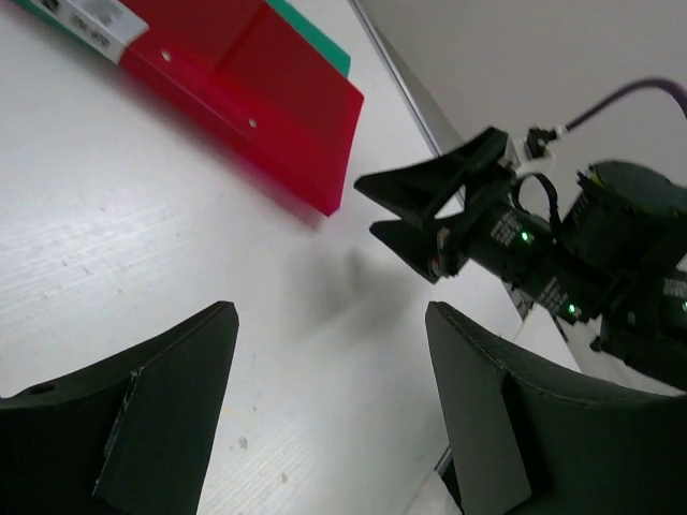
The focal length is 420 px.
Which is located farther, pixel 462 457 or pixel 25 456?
pixel 462 457

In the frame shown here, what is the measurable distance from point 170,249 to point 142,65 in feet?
0.489

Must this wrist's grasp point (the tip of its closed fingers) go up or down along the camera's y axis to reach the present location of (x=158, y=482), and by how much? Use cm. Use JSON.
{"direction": "down", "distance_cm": 3.0}

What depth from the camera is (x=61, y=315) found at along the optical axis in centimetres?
27.4

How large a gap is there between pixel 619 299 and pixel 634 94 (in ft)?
1.371

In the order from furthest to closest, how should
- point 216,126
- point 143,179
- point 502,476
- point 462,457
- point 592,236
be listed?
point 216,126
point 143,179
point 592,236
point 462,457
point 502,476

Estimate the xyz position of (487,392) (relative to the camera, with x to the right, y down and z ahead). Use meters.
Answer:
(0.029, 0.027, 0.086)

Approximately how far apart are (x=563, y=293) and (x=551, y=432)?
281mm

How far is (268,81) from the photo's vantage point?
0.435 m

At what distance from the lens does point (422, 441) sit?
0.443 m

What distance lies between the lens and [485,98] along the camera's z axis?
2.154 feet

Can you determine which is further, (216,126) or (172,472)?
(216,126)

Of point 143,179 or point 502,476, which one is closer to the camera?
point 502,476

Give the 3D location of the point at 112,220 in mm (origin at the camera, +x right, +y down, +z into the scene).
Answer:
(-177, -32, 314)

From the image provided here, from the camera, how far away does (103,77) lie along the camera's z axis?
1.129 feet

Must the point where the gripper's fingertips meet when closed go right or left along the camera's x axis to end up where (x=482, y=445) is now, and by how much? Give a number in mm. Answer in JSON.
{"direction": "right", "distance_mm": 35}

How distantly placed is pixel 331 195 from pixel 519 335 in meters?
0.388

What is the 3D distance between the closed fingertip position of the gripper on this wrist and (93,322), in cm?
21.7

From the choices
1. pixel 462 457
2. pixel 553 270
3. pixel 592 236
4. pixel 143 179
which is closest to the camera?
pixel 462 457

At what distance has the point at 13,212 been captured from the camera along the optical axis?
0.275m

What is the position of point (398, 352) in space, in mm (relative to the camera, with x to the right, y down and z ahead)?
(57, 98, 463)

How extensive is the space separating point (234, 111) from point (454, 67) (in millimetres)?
432

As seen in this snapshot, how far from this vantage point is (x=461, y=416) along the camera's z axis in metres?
0.107

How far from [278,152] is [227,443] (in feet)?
0.834

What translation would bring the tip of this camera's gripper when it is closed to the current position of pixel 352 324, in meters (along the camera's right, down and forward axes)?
(0.012, 0.047, 0.284)

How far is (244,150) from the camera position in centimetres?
38.1

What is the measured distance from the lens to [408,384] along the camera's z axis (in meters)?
0.457
